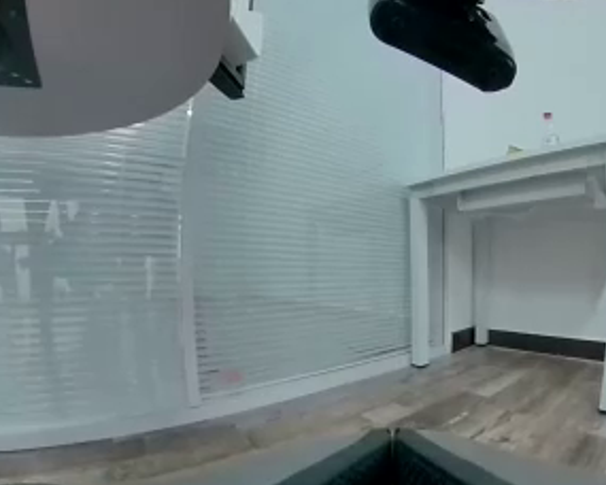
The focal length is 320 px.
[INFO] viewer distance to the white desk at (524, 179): 81 cm
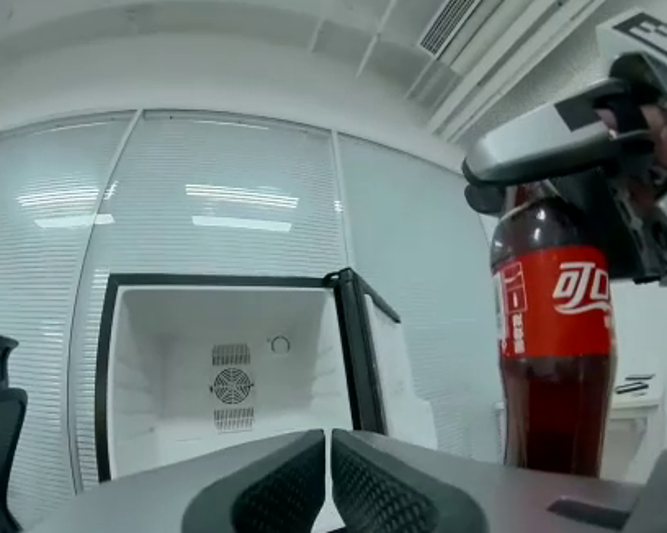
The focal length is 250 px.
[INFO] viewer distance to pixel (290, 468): 7 cm
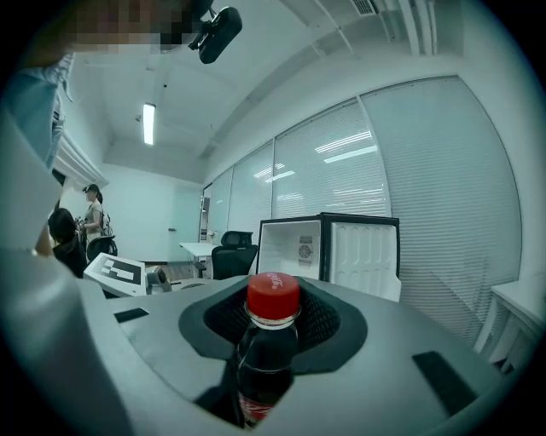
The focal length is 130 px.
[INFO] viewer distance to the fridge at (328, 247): 45 cm
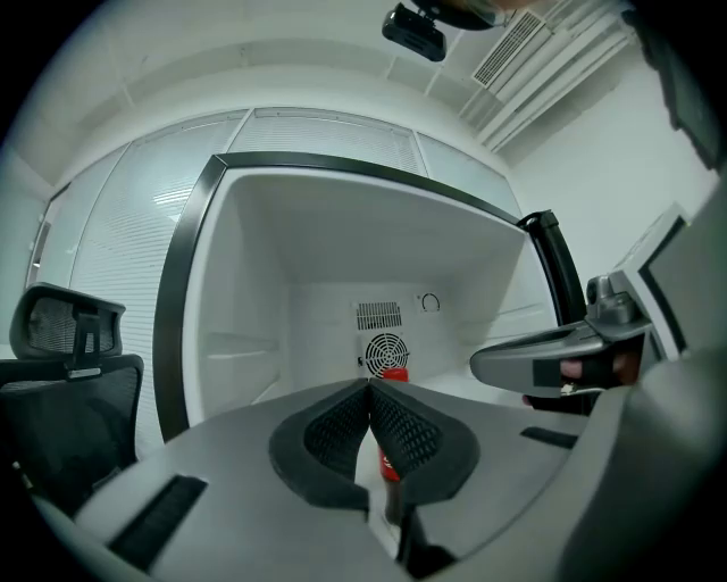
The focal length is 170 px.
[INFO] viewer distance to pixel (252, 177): 9 cm
